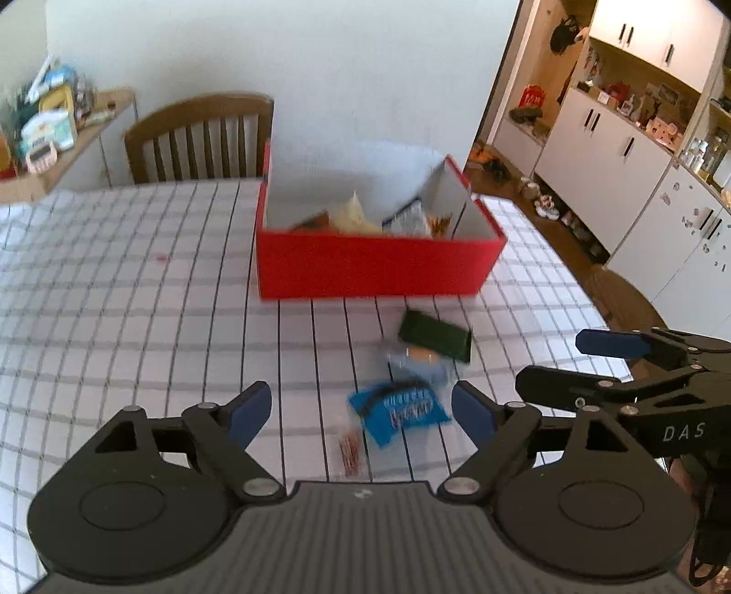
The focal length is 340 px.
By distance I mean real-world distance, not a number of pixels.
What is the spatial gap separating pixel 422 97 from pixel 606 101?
1.587 meters

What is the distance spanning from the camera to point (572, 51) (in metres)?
1.834

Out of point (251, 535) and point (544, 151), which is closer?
point (251, 535)

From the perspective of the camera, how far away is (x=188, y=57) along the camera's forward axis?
0.765 m

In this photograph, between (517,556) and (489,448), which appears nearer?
(517,556)

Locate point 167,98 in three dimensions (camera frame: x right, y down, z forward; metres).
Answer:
(-0.645, -0.684, 0.849)

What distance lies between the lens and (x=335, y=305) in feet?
1.319

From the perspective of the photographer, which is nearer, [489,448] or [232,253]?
[489,448]

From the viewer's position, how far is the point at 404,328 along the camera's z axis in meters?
0.382

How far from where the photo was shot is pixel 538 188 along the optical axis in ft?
7.489

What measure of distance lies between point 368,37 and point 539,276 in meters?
0.928

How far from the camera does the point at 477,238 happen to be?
1.403 feet

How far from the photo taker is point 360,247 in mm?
336

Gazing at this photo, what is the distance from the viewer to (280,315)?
0.379 metres

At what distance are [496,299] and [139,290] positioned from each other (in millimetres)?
479

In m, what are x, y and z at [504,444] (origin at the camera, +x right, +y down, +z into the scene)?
(0.034, 0.034, 0.072)

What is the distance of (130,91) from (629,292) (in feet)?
4.829
